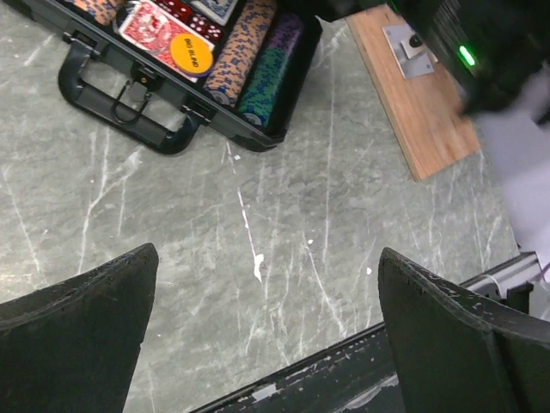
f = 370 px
Pick the nearer of the wooden board at [436, 135] and the case at [97, 43].
case

Let's figure out how wide the orange round button at [191, 52] is. Use millimeters.
48

I want to know how far the orange round button at [191, 52] is from the camera. Use millimeters.
411

